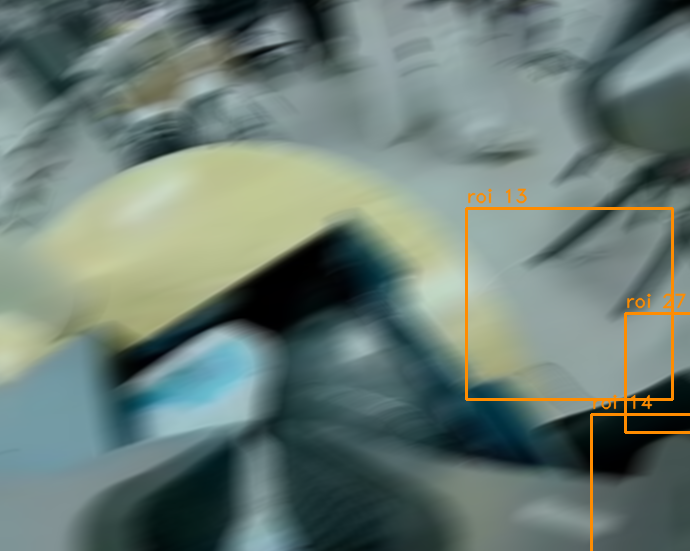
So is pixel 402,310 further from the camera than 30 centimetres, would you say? no
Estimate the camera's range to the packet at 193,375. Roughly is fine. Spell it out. eleven centimetres
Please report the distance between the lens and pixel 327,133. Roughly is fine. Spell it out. one hundred forty-four centimetres
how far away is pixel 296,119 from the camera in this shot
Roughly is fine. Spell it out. one hundred fifty-three centimetres
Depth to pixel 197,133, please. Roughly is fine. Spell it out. one hundred twenty-five centimetres
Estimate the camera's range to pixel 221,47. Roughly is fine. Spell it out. one hundred twenty-five centimetres
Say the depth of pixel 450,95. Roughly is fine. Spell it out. one hundred four centimetres
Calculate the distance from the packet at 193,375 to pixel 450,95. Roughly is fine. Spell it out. one hundred twenty-seven centimetres
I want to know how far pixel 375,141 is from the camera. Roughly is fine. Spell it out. one hundred thirty-seven centimetres
